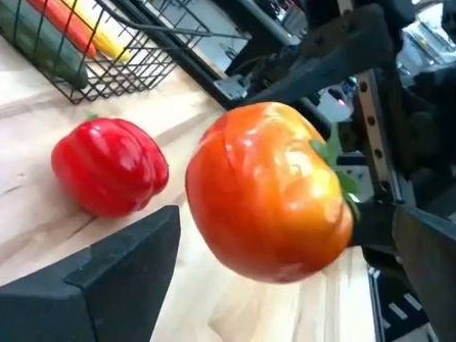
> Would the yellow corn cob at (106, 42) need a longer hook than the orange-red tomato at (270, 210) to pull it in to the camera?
yes
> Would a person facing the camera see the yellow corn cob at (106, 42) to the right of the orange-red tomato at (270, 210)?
yes
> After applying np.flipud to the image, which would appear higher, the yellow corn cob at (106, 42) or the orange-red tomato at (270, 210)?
the orange-red tomato
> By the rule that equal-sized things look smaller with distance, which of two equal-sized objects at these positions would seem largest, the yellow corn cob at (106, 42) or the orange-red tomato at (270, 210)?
the orange-red tomato
